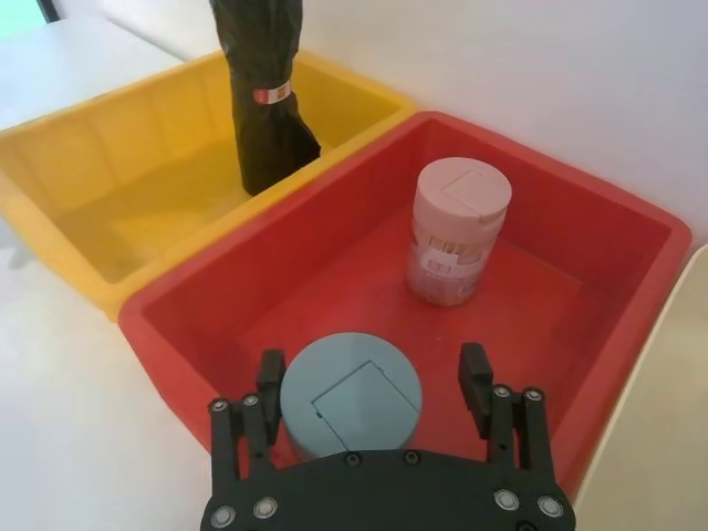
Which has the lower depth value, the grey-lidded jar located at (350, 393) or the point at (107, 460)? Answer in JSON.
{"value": "grey-lidded jar located at (350, 393)"}

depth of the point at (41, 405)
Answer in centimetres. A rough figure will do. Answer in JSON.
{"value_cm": 23}

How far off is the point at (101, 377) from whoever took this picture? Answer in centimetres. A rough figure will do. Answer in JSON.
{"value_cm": 24}

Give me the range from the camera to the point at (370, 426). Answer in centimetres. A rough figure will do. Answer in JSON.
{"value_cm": 15}

